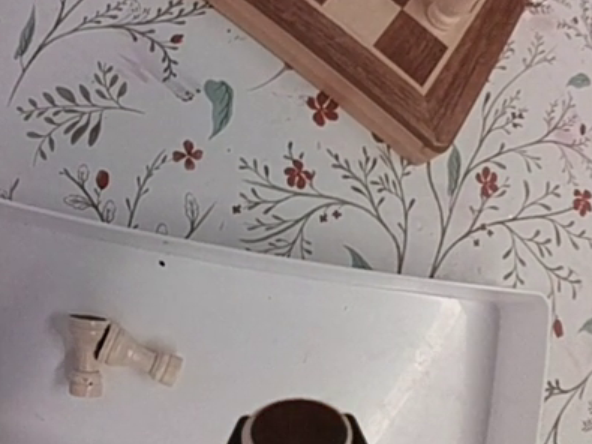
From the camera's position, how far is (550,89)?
283 mm

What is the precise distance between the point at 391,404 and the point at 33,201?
0.589 feet

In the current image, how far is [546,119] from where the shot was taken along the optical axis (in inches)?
10.90

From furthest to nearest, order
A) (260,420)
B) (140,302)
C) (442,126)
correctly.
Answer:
(442,126), (140,302), (260,420)

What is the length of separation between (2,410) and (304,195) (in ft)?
0.529

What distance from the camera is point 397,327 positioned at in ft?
0.746

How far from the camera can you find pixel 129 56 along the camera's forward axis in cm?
21.7

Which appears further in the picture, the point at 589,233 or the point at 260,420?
the point at 589,233

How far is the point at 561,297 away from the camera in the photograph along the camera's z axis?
0.846ft

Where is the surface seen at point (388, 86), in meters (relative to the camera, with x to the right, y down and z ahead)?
(0.042, -0.060, 0.221)

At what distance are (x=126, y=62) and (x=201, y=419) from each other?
15.9 centimetres

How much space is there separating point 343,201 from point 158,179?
0.084 metres

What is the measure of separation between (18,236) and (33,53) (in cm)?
8.5

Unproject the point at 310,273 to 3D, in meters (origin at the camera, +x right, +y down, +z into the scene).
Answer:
(0.006, 0.022, 0.218)

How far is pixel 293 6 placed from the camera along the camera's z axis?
21.5cm

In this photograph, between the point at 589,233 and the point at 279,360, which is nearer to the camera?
the point at 279,360

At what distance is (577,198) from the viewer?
0.896 ft

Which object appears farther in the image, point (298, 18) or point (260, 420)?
point (298, 18)

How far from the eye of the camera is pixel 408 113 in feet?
0.725

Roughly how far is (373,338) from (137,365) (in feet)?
0.336

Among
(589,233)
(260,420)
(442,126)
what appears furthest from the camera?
(589,233)

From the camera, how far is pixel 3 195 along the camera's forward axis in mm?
193

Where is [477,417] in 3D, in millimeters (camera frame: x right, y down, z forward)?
(89, 98, 231)
